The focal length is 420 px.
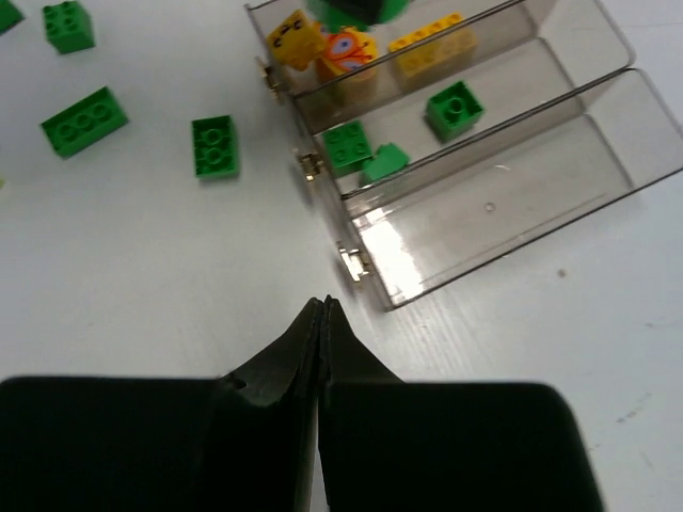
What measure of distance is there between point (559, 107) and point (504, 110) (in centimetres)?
5.9

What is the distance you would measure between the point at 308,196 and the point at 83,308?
199 mm

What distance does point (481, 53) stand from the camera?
13.31 inches

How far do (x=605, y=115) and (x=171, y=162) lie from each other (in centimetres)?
35.7

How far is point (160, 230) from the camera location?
33.6 cm

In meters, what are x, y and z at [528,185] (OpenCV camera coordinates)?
(0.149, -0.062, 0.333)

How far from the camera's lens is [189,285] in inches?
12.92

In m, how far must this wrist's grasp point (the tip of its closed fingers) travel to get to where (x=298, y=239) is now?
0.19

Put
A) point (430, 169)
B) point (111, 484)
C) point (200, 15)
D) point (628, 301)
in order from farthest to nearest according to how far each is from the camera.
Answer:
point (200, 15) > point (628, 301) > point (430, 169) > point (111, 484)

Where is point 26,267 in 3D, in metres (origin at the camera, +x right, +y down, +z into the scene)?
(-0.256, 0.004, 0.335)

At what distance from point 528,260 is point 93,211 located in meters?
0.35

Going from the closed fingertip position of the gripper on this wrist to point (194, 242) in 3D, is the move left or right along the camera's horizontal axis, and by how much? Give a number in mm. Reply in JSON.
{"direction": "left", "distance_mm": 111}

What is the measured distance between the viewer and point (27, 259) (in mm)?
336

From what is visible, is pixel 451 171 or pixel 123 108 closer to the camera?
pixel 451 171

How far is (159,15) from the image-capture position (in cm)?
37.0

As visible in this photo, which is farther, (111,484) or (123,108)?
(123,108)

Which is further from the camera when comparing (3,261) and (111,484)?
(3,261)

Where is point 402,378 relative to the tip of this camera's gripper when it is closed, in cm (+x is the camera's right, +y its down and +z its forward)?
(5.2, 7.0, 16.2)

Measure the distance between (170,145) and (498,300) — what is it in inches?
11.59

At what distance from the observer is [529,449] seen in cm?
3.0

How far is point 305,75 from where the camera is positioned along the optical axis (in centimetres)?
34.9

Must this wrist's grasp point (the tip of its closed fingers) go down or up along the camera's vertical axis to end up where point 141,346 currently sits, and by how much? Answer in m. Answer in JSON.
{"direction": "down", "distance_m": 0.048}

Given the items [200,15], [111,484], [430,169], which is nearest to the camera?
[111,484]

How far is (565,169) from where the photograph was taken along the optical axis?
33.4cm

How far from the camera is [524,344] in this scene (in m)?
0.31

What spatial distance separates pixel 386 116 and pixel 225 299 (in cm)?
19.7

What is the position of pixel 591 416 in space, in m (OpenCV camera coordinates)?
(0.183, 0.113, 0.303)
